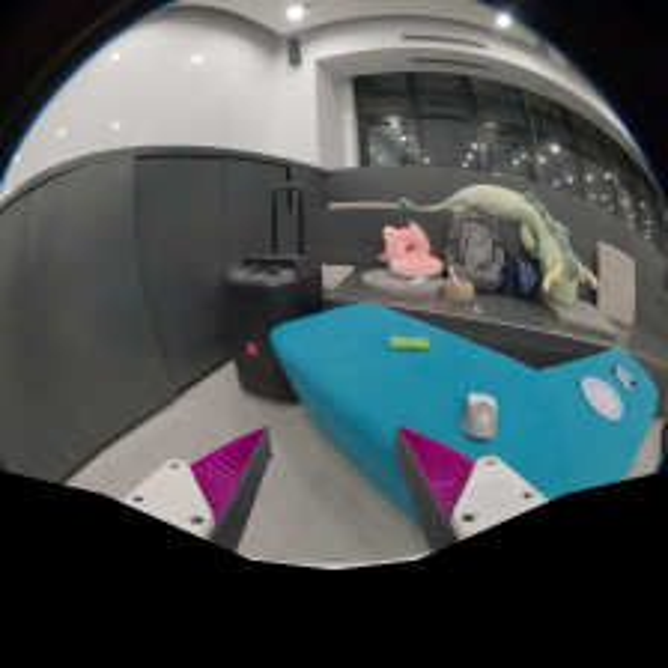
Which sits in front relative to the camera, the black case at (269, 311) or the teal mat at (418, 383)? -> the teal mat
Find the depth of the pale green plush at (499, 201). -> 44.3 in
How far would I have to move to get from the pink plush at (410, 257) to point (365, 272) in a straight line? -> 12.1 in
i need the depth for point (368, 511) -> 26.2 in
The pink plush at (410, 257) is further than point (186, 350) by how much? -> 8.3 in
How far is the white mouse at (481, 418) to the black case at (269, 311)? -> 28.8 in
